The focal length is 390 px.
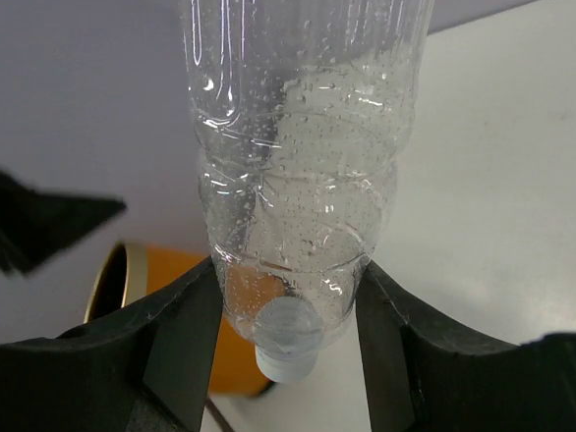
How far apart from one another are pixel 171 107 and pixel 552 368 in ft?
2.654

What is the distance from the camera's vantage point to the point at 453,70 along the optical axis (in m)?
0.482

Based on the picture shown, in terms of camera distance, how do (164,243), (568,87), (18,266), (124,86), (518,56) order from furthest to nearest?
1. (164,243)
2. (124,86)
3. (518,56)
4. (568,87)
5. (18,266)

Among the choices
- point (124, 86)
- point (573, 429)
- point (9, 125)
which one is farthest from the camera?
point (124, 86)

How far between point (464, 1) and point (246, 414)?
696 millimetres

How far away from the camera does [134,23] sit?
713 millimetres

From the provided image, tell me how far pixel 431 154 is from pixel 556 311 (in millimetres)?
230

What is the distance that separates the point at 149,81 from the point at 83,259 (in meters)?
0.355

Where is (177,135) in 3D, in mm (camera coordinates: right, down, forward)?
(-220, -162, 779)

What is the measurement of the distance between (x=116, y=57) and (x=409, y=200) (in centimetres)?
58.1

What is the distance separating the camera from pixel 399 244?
483 mm

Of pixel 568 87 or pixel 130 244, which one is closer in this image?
pixel 568 87

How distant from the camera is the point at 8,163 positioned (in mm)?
646

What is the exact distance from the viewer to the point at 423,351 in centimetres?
6.1

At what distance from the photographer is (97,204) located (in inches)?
12.43

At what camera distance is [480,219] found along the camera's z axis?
15.82 inches

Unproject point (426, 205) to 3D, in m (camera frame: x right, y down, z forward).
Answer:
(0.169, -0.013, 0.465)

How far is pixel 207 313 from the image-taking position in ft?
0.402

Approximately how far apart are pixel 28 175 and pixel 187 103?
0.306 meters

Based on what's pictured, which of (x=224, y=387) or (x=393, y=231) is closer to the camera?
(x=393, y=231)

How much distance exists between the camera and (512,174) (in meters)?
0.385

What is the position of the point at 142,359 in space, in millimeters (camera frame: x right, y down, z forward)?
(-28, 28, 75)

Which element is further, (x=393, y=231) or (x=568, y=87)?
(x=393, y=231)
